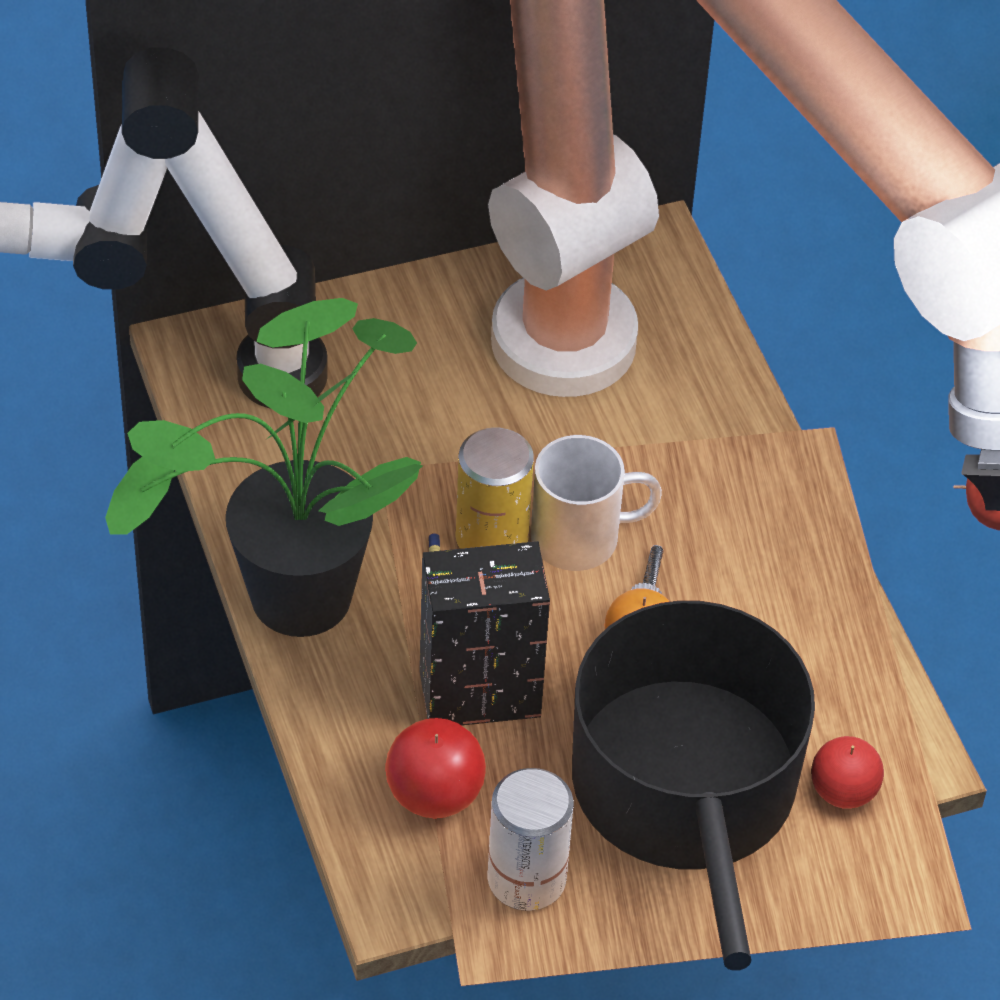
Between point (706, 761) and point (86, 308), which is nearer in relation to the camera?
point (706, 761)

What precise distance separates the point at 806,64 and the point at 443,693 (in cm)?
63.3

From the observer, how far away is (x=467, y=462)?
2.810 m

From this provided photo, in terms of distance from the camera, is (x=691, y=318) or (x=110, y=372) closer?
(x=691, y=318)

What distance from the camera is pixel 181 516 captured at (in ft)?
10.855

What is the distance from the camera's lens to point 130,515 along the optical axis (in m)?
2.584

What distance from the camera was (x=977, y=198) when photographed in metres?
2.430

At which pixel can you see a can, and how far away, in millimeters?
(494, 489), 2804 millimeters

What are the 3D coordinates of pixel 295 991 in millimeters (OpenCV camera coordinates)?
(-213, 512, 3349)

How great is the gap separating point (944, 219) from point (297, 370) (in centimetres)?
77.9

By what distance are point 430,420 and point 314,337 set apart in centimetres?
29.8

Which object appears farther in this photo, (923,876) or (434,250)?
(434,250)

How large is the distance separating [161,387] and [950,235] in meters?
0.896

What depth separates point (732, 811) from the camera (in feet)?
8.643

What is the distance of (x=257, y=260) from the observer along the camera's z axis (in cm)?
286.2

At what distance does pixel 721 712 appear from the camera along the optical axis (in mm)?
2797

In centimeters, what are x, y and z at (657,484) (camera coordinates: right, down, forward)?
(14.1, -1.4, 286.8)

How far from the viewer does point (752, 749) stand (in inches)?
109.19
